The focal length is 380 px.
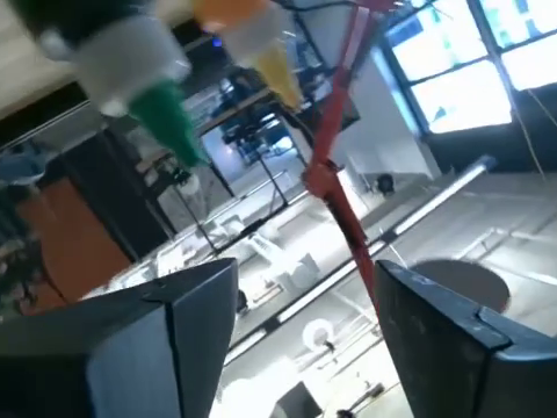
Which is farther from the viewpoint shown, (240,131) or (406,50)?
(406,50)

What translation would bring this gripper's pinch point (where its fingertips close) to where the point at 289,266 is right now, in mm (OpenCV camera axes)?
(113, 621, 4108)

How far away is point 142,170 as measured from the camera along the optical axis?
3.49m

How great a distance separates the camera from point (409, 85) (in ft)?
13.82

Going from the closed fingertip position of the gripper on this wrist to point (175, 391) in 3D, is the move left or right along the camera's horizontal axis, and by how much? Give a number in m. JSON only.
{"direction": "left", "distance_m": 0.026}

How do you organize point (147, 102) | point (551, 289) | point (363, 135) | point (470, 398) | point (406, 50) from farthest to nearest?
1. point (363, 135)
2. point (406, 50)
3. point (551, 289)
4. point (147, 102)
5. point (470, 398)

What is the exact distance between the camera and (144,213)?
11.488ft

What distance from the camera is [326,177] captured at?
0.46 meters

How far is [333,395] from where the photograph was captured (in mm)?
3337

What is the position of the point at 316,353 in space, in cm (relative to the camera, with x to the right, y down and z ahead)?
(36.8, 141.1, 367.9)

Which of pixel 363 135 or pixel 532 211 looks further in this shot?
pixel 363 135

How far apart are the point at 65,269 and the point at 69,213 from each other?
51.1 centimetres

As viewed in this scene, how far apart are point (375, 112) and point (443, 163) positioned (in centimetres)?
100.3

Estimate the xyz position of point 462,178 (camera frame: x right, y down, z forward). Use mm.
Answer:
(2010, -337, 4128)

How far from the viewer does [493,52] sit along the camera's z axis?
131.51 inches

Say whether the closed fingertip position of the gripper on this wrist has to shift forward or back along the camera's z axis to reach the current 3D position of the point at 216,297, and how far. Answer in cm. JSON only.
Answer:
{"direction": "back", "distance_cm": 2.5}

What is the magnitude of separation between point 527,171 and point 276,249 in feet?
8.66

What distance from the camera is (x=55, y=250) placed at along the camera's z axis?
3.31 m

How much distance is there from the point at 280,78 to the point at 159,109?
0.08 meters

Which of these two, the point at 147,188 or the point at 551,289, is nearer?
the point at 551,289

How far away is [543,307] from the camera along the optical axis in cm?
281.5

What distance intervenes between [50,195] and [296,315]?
2722mm

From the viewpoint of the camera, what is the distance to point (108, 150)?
339.1 centimetres

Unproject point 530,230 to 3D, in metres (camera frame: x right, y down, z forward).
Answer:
(2.202, 0.187, 3.286)

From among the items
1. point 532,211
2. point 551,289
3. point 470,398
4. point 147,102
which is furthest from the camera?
point 532,211

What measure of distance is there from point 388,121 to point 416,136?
375 mm

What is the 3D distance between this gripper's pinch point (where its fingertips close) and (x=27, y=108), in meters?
0.37
